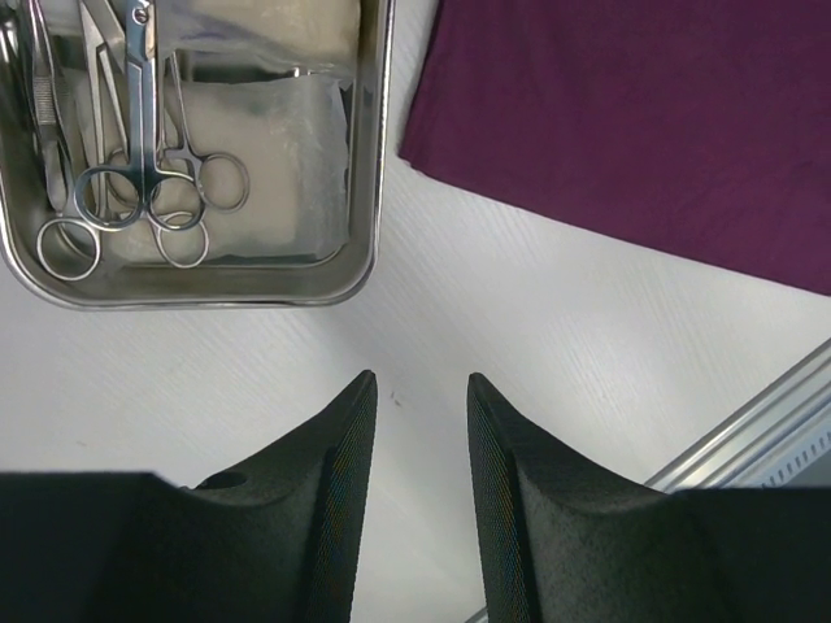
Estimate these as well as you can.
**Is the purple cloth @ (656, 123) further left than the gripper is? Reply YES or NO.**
NO.

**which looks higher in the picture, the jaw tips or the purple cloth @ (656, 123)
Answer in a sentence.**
In the picture, the purple cloth @ (656, 123) appears higher than the jaw tips.

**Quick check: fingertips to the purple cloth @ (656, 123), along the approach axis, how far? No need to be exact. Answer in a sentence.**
Measured along the approach axis, the fingertips are short of the purple cloth @ (656, 123) by 9 in.

